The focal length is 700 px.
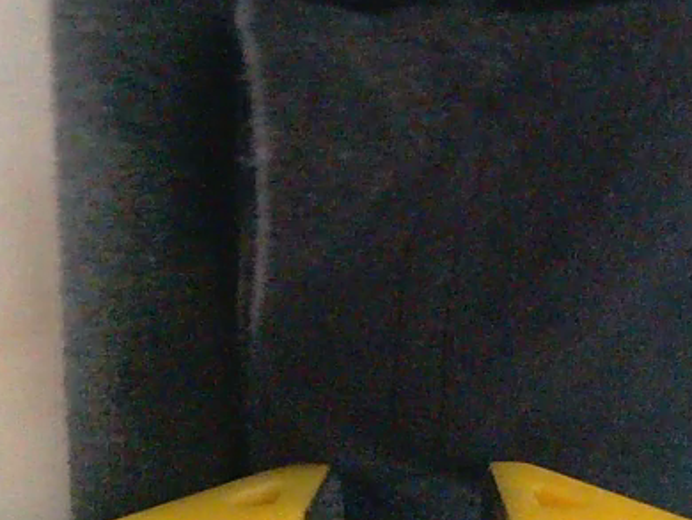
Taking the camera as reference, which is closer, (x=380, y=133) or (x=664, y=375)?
(x=380, y=133)

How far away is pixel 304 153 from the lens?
8.2 cm

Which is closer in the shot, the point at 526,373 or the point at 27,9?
the point at 27,9

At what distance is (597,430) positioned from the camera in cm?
10.6

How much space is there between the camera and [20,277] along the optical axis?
7.4 centimetres

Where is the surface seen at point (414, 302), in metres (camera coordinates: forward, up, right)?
(0.090, -0.005, 0.009)

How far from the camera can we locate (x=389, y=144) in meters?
0.086

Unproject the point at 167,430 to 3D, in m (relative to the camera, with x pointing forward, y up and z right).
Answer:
(0.085, -0.020, -0.021)

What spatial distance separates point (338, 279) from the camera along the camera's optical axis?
0.287ft

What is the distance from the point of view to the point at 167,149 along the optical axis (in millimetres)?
78

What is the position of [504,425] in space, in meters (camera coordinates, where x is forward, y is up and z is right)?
(0.098, -0.023, 0.023)

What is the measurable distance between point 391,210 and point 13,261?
0.139 ft

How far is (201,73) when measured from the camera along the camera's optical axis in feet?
0.256

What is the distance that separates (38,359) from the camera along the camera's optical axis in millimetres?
77

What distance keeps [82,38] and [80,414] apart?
40 millimetres

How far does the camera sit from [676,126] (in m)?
0.097

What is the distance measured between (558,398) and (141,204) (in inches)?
2.51

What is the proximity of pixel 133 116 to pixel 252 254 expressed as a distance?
2.1 cm

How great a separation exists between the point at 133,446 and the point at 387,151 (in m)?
0.046

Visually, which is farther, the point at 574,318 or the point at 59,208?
the point at 574,318

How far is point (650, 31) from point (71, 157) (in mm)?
76
